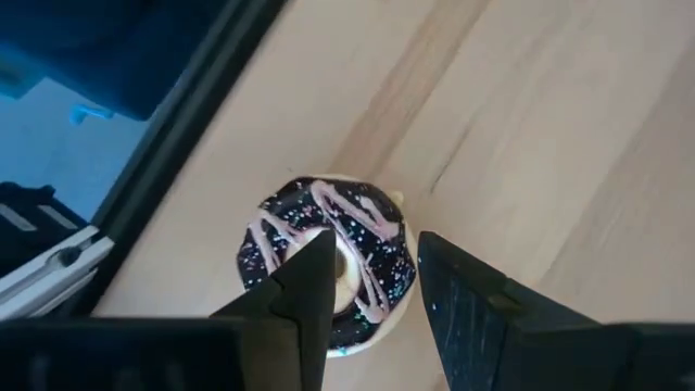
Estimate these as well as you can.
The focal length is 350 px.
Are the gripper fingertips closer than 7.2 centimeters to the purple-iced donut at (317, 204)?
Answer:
Yes
